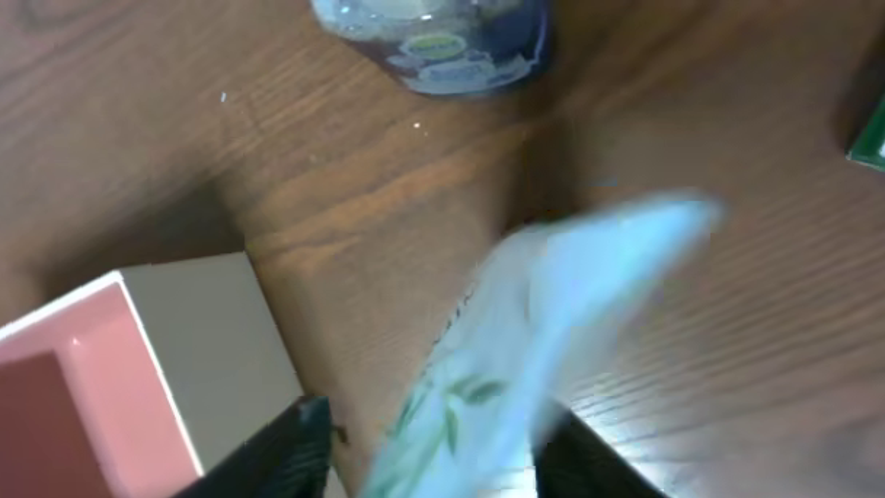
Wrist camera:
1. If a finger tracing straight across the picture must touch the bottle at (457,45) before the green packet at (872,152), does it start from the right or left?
left
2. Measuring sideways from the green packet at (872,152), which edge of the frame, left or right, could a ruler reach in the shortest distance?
right
